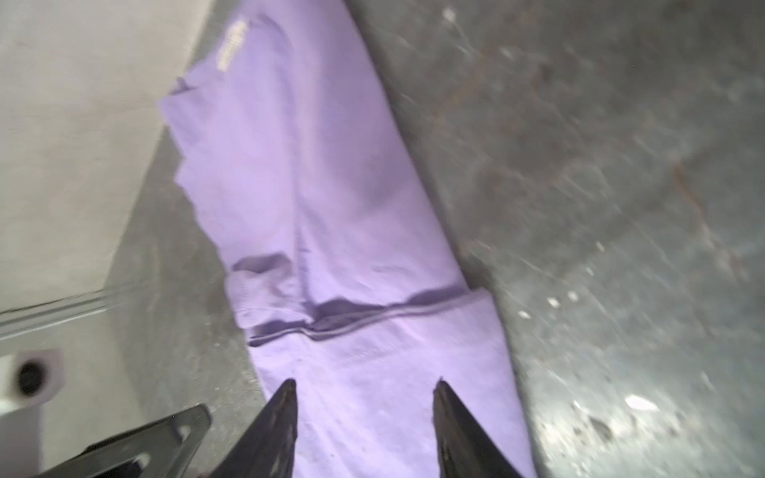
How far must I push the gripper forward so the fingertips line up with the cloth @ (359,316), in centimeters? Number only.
6.6
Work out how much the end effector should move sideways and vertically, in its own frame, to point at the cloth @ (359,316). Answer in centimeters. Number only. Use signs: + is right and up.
[-0.2, -2.6]
